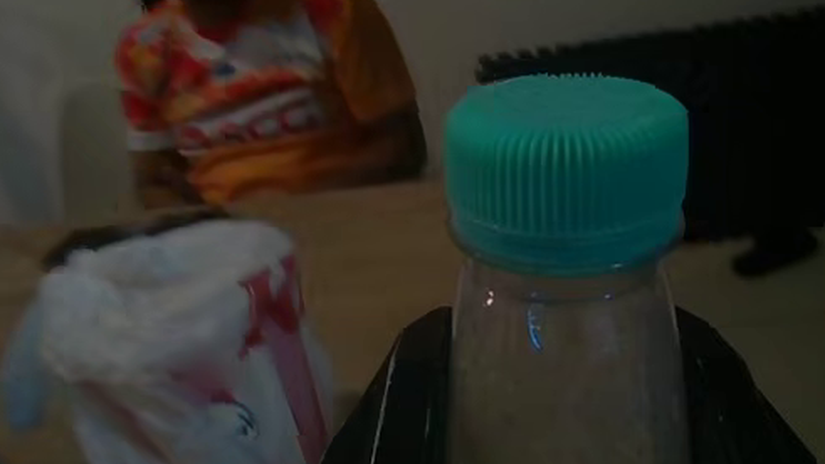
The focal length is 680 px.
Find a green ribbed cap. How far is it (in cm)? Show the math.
Position in the image: (567, 167)
Endpoints: (446, 175), (686, 175)
Size in the image = 686 − 446 = 240 px
Real size ≈ 2.6 cm
Depth = focal length × real size / size in the image = 680 × 2.6 / 240 = 7.4 cm
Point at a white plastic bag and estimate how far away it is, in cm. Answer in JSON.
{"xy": [175, 335], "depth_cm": 26.0}
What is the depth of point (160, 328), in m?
0.264
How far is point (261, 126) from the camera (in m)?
1.107
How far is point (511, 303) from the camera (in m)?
0.077
